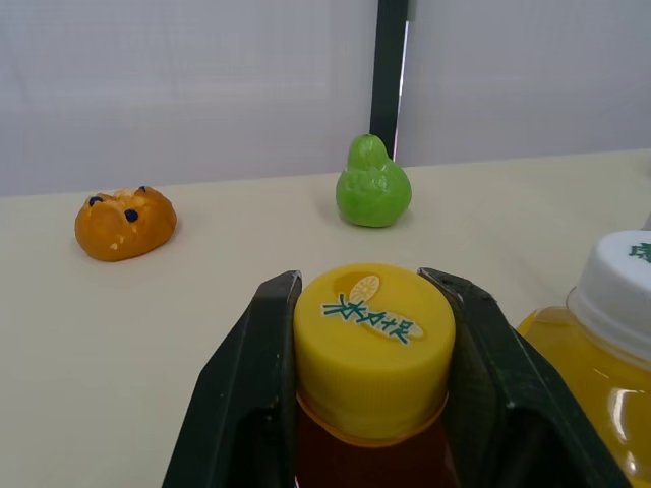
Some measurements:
Listing the green pear toy at column 373, row 185 and the orange bun toy at column 125, row 223 by position from left to right, someone accidentally reversed the order. Which ended up first, the green pear toy at column 373, row 185 or the orange bun toy at column 125, row 223?
the green pear toy
Which way does the orange bun toy at column 125, row 223 slide in the picture if it's pulled toward the green pear toy at column 373, row 185, left or right?
right
